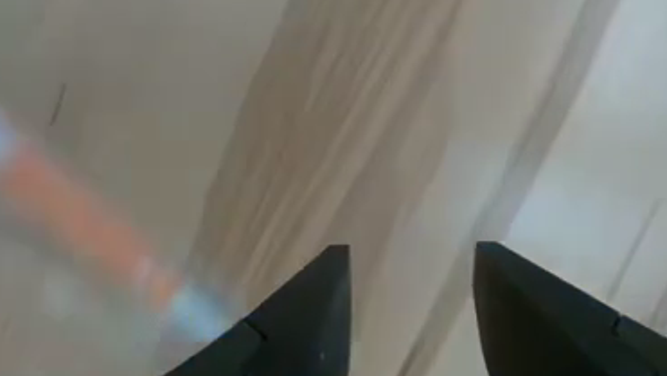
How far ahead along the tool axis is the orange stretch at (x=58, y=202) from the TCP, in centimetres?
about 1.9 cm
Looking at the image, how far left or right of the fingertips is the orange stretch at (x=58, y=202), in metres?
0.078 m to the left
